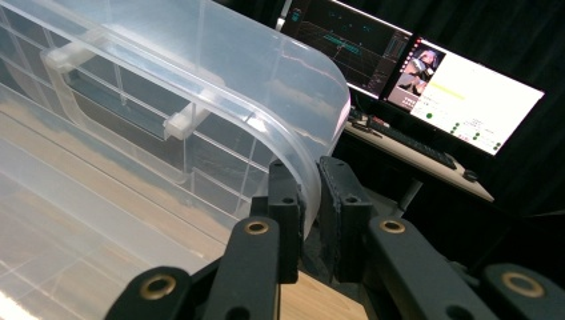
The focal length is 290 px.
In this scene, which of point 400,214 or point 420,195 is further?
point 420,195

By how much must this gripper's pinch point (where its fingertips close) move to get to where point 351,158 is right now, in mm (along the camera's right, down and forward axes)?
(445, -20, 1791)

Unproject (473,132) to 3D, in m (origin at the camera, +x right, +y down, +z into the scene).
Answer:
(0.932, -0.133, 1.399)

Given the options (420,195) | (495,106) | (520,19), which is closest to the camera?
(495,106)

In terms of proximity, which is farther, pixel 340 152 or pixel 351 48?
pixel 340 152

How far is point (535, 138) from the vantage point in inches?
66.89

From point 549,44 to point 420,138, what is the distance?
0.838m

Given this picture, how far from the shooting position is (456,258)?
2082mm

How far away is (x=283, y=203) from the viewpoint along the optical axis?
79 millimetres

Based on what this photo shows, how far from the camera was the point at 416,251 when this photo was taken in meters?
0.062

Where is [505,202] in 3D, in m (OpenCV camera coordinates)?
(1.444, 0.271, 1.855)

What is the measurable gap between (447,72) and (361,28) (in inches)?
17.99

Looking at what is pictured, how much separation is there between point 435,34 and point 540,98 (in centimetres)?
58.5

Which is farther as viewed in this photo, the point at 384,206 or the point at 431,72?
the point at 384,206

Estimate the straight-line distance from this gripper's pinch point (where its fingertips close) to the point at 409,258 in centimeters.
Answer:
5.7

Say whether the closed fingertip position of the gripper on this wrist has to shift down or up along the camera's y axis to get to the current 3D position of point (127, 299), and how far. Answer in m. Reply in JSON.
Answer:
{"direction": "down", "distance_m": 0.018}

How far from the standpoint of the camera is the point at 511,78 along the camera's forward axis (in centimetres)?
129.7

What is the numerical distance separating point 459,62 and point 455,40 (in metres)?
0.329

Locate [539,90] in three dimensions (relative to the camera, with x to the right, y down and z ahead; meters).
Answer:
(1.144, -0.311, 1.280)

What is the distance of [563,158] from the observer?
67.03 inches

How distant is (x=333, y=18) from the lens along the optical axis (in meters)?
1.437

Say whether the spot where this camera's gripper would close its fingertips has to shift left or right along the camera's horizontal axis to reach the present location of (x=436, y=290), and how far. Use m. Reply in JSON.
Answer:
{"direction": "right", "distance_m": 0.019}

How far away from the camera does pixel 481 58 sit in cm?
159.0

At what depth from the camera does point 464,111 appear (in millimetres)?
1385

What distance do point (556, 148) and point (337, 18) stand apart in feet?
4.931

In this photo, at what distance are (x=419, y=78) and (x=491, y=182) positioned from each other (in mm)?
956

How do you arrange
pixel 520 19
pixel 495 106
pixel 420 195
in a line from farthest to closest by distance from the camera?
pixel 420 195
pixel 520 19
pixel 495 106
